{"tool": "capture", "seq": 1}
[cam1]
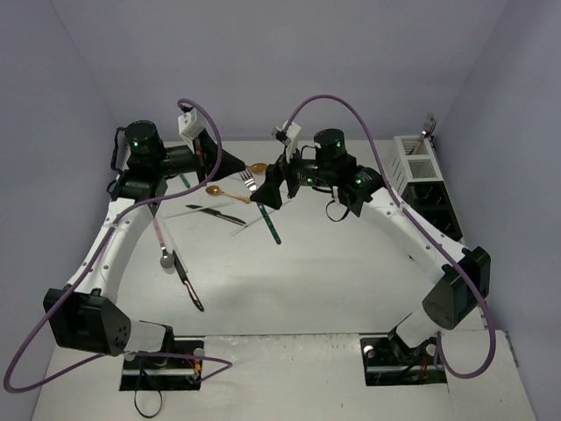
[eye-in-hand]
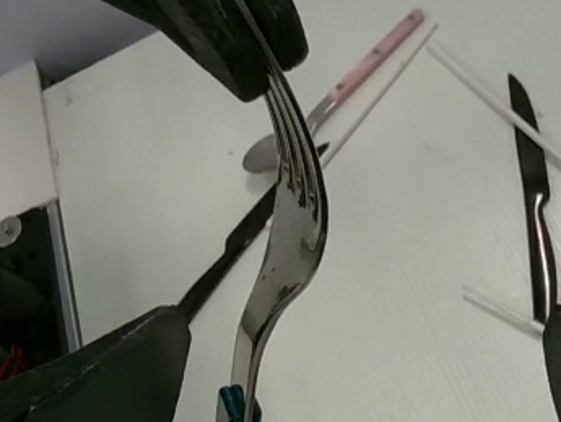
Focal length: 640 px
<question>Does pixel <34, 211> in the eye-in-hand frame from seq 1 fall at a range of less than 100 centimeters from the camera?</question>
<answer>yes</answer>
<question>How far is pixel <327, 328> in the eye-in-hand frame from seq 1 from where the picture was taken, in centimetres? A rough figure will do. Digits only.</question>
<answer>47</answer>
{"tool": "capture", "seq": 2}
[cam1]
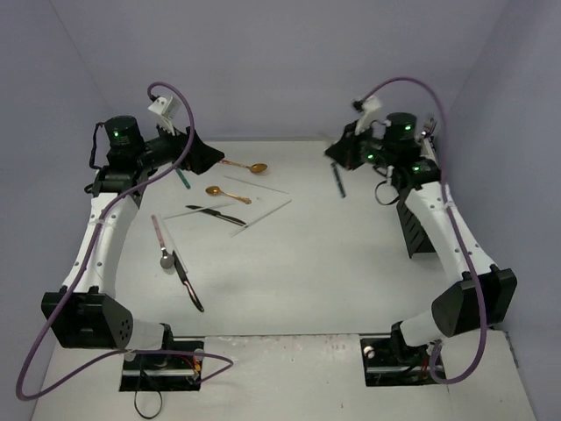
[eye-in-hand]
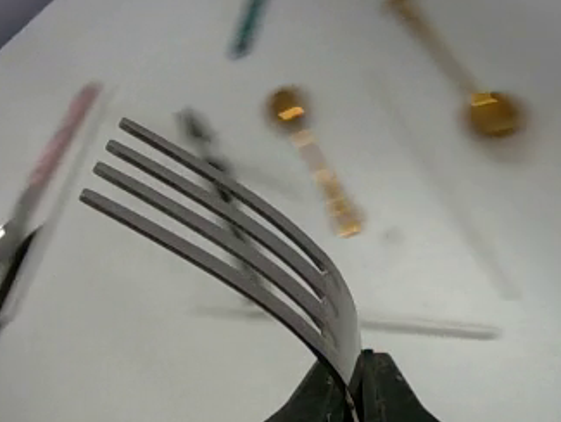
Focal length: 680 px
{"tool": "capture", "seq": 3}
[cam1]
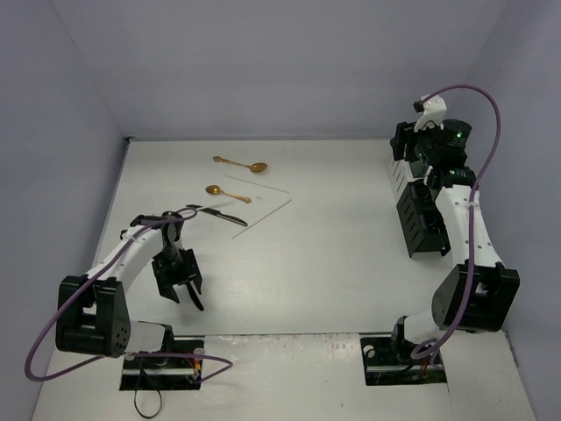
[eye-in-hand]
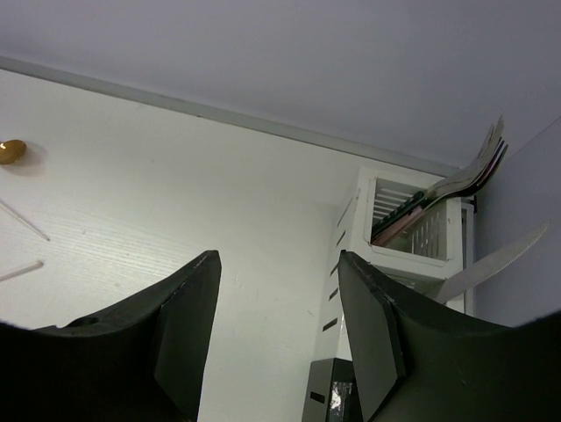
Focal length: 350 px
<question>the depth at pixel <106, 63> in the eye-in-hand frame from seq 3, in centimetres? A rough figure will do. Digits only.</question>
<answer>52</answer>
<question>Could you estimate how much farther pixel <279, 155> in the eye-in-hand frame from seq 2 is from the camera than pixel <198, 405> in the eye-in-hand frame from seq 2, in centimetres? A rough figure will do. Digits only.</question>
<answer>8</answer>
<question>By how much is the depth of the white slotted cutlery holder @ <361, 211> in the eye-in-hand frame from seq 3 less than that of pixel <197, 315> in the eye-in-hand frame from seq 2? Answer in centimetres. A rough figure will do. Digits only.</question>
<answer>19</answer>
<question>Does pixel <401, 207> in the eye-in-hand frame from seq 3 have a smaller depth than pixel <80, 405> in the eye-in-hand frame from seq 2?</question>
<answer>yes</answer>
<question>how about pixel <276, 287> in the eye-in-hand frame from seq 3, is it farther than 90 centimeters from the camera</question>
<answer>no</answer>
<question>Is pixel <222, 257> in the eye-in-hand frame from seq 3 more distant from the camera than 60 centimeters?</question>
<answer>no</answer>
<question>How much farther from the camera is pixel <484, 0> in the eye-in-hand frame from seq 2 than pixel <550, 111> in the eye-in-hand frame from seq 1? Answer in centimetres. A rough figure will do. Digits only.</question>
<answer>9</answer>
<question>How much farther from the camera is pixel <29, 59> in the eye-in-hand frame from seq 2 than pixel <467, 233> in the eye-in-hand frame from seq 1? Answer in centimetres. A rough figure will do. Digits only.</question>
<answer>27</answer>
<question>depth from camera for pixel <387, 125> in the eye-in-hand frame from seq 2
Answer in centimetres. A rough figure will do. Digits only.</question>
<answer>55</answer>
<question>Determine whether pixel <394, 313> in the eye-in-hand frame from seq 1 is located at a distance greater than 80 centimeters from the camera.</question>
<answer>no</answer>
